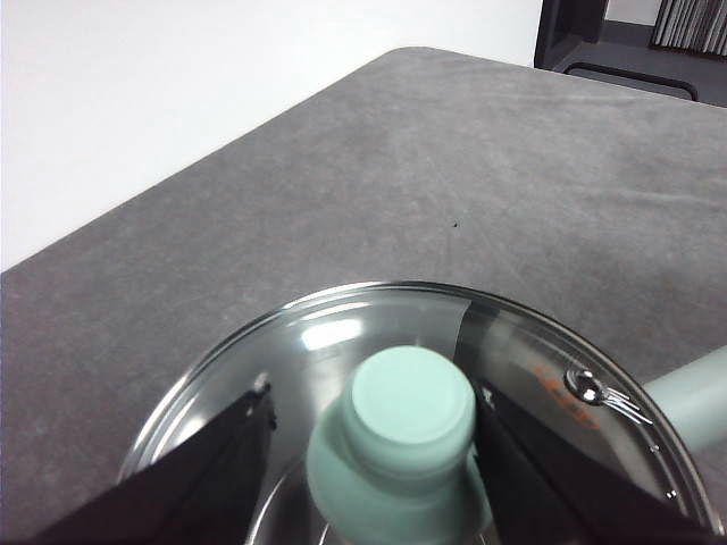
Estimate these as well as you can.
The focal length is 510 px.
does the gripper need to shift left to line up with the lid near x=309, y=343 Yep.
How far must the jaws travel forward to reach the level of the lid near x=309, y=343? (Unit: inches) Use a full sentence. The axial distance from the jaws to the lid near x=309, y=343 is 2.6 in.
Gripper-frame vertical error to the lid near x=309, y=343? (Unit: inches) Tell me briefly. You'd move 0.8 in down.
